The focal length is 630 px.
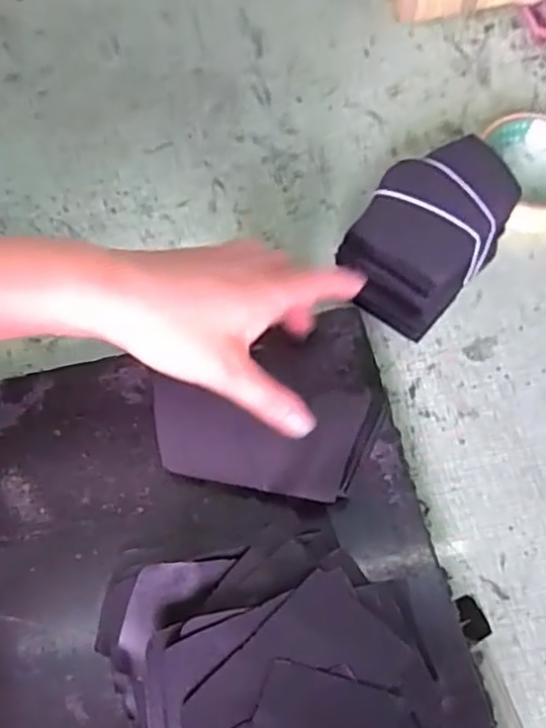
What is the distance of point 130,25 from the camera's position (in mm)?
593

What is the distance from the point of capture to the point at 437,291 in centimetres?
43.2

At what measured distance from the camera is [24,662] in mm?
319

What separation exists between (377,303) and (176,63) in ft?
0.908

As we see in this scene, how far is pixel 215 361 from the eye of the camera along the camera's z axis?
0.312 meters

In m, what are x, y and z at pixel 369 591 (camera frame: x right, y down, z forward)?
(0.051, 0.120, 0.317)

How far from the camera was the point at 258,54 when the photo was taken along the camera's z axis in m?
0.587

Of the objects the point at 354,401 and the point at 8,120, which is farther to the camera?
the point at 8,120

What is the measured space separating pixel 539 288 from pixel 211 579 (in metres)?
0.334

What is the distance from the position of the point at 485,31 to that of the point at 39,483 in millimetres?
525

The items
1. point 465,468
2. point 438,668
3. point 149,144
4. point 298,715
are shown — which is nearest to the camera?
point 298,715

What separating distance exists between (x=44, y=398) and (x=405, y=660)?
0.265 meters

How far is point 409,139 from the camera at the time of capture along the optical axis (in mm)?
556

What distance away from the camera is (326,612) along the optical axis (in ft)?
1.011

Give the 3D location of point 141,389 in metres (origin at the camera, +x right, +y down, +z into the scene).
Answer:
(-0.083, 0.020, 0.404)

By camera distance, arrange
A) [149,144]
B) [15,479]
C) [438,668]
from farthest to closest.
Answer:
[149,144] → [15,479] → [438,668]

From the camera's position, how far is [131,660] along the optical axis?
0.981 feet

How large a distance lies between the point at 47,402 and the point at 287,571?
18.8 cm

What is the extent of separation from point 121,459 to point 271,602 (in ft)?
0.444

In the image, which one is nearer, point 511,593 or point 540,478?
point 511,593

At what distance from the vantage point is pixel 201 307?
1.006 feet

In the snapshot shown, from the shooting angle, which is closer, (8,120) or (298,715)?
(298,715)

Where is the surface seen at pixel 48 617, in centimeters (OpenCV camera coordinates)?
(-12.7, 14.4, 33.1)
